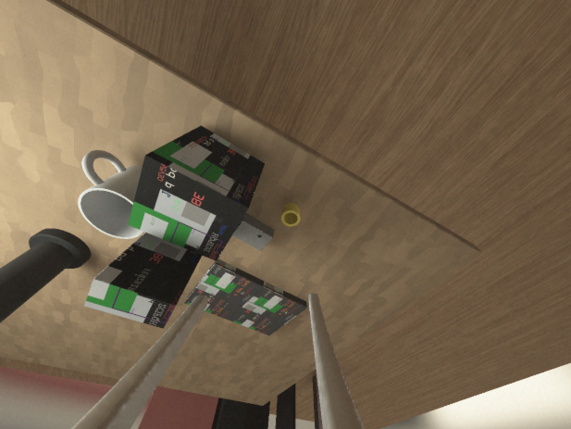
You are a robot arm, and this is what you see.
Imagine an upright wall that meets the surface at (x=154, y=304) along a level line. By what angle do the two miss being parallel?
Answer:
~79 degrees
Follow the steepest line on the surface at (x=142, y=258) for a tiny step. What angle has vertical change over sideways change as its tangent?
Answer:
~80 degrees
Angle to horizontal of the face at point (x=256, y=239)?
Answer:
~2 degrees
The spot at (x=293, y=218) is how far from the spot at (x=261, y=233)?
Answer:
~6 cm
